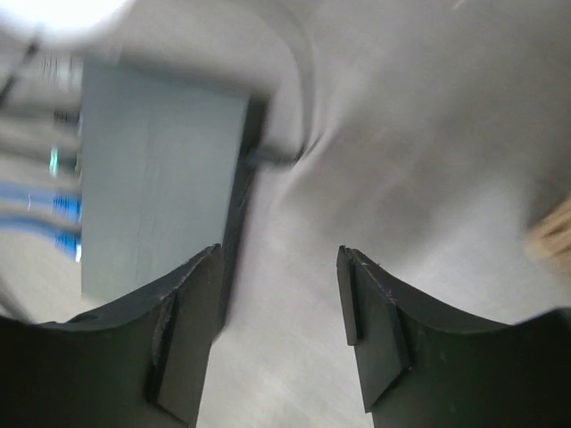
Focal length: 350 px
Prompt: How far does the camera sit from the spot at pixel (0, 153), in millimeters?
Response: It's roughly 264 millimeters from the lens.

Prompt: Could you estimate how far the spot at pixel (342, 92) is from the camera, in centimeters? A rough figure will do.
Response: Depth: 17 centimeters.

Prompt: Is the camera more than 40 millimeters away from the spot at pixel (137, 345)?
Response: yes

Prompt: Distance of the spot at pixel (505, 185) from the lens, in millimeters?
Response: Looks like 158 millimeters.

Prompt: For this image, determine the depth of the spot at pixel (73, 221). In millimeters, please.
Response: Estimated at 251 millimeters.

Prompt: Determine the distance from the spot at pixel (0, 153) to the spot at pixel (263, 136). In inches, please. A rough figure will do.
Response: The distance is about 9 inches.

